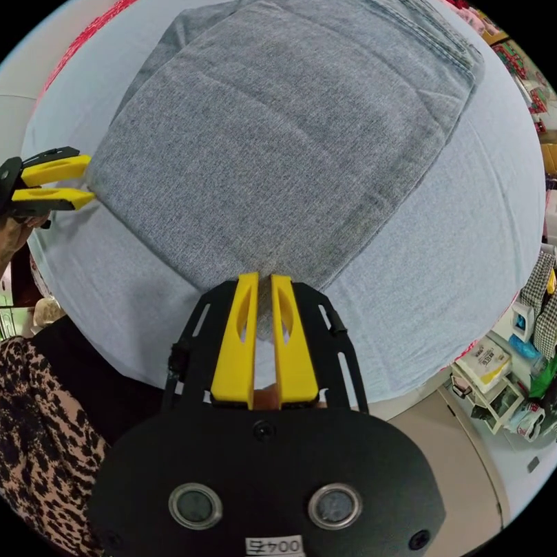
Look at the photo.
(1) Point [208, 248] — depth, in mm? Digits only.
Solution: 176
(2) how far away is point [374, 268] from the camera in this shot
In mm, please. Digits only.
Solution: 188
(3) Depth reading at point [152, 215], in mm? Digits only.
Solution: 165
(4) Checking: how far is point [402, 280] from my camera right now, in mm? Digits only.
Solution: 191
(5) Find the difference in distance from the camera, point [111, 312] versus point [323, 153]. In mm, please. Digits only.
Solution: 66
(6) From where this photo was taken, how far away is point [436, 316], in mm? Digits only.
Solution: 204
